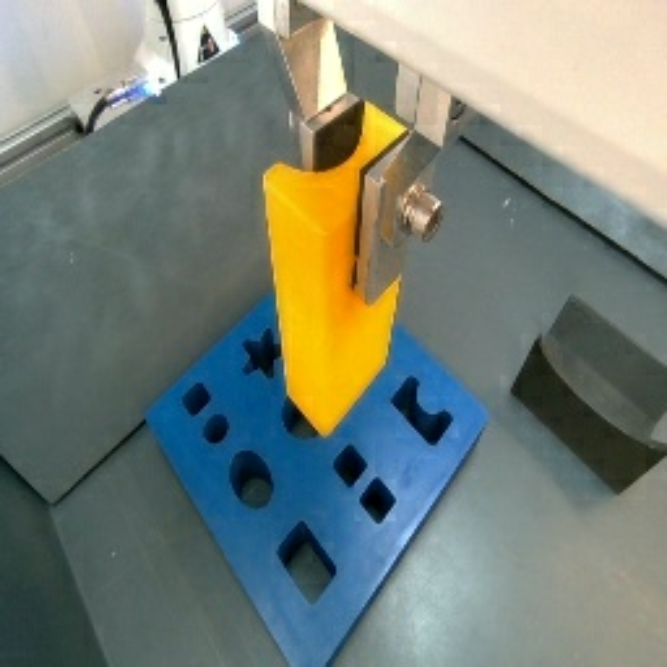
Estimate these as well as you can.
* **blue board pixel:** x=194, y=449
